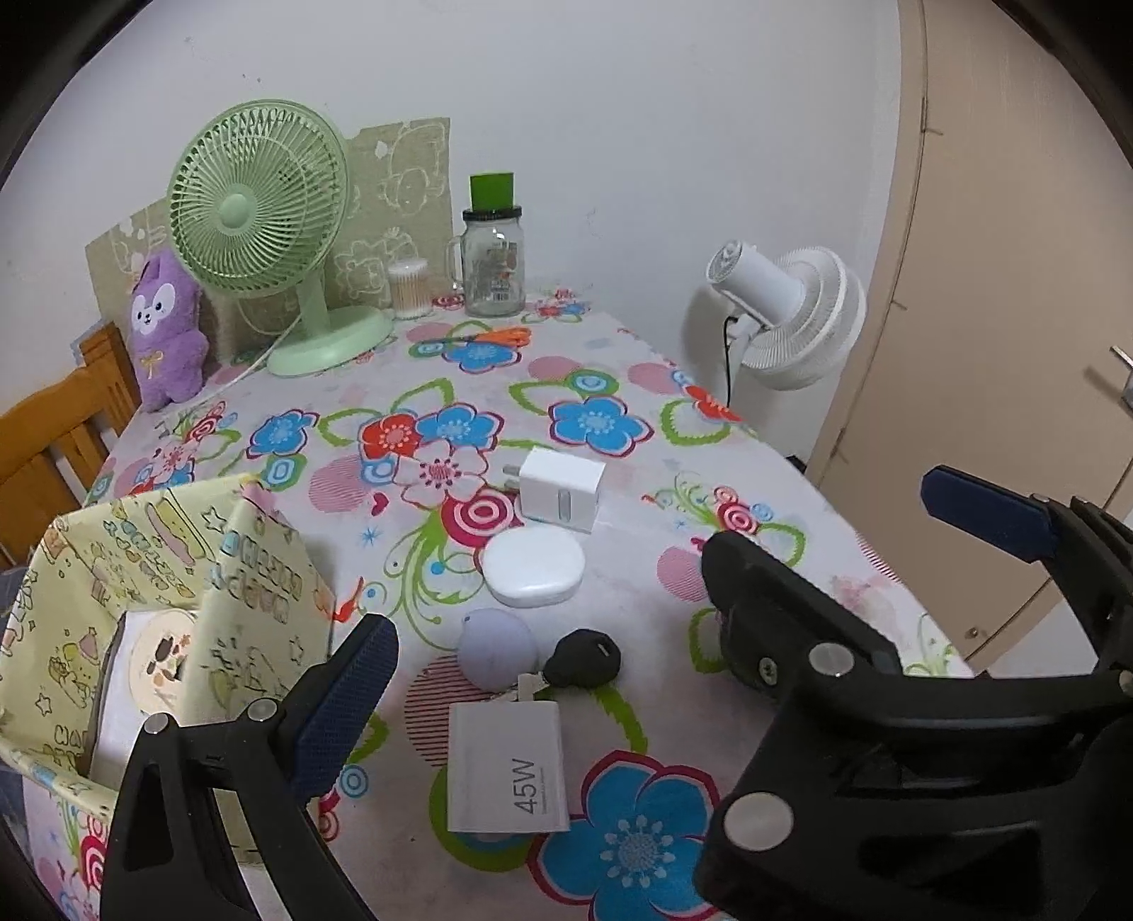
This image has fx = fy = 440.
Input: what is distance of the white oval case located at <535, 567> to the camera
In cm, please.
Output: 22.1 cm.
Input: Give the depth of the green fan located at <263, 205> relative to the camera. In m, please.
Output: 0.251 m.
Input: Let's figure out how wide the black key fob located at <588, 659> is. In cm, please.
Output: 3.5 cm.
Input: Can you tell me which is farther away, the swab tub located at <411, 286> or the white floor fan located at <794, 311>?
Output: The white floor fan.
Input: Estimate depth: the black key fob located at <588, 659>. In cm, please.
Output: 19.7 cm.
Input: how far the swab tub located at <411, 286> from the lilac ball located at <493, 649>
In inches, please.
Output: 19.3 in.
